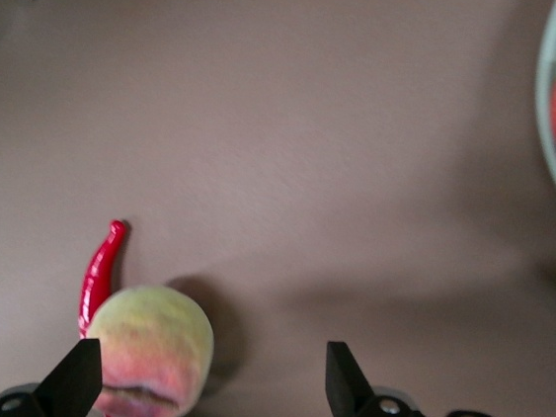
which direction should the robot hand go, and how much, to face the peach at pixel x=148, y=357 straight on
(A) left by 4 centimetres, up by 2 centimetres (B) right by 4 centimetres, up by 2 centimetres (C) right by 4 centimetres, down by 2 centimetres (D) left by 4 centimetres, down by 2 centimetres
D
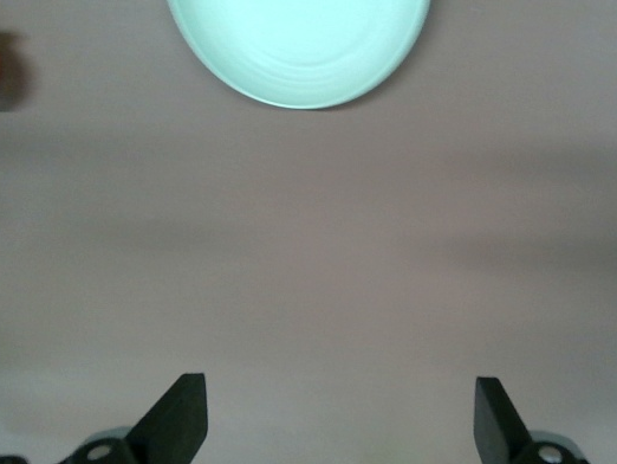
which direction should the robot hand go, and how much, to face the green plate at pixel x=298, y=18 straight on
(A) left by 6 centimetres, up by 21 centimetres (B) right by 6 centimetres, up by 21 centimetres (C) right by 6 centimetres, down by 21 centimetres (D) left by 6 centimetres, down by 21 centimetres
A
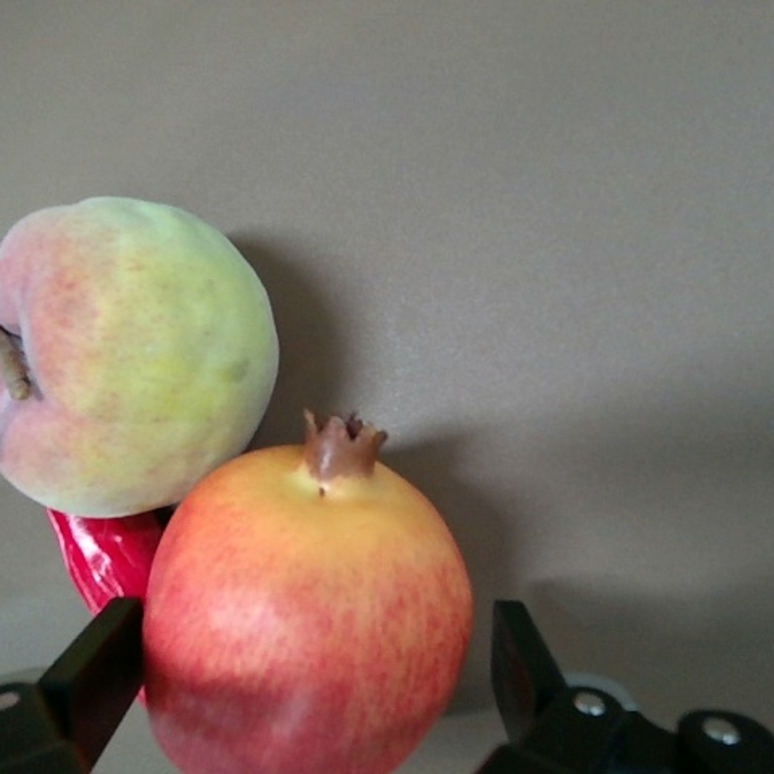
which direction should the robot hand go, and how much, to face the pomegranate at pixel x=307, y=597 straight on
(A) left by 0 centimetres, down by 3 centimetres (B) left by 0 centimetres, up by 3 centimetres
B
